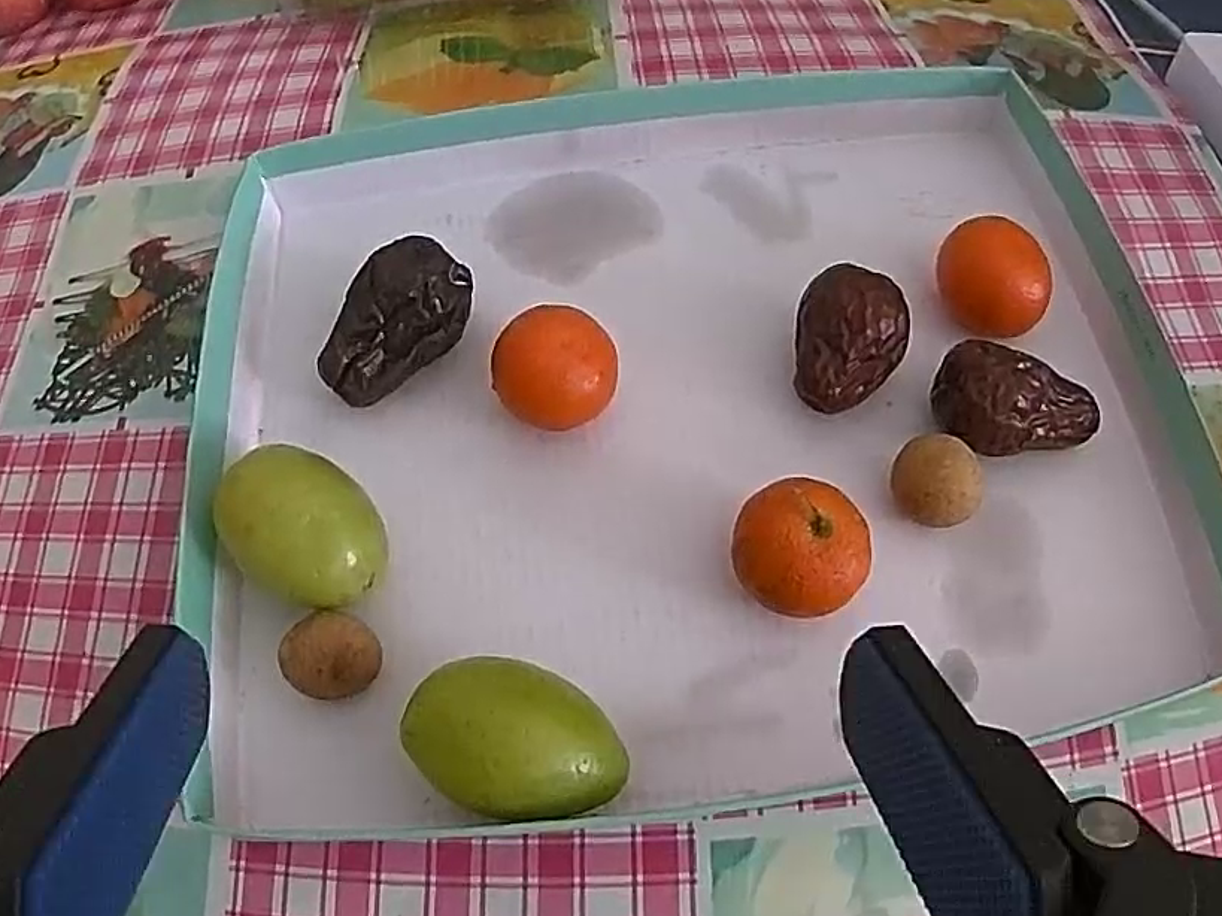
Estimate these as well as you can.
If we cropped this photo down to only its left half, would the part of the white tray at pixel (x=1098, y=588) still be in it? no
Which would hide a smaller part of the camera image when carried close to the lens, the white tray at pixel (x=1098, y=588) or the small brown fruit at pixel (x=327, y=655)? the small brown fruit
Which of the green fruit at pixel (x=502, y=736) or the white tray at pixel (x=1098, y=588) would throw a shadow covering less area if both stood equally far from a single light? the green fruit
